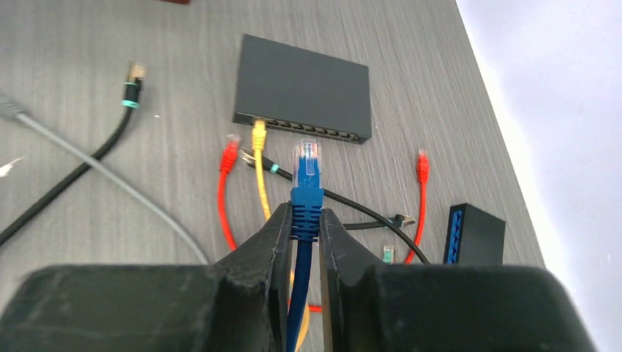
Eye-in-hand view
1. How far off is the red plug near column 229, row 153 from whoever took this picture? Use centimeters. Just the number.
32.2
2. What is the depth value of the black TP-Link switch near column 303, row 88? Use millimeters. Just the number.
358
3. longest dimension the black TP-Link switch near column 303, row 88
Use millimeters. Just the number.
157
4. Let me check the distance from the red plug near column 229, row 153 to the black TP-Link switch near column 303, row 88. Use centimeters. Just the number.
11.2
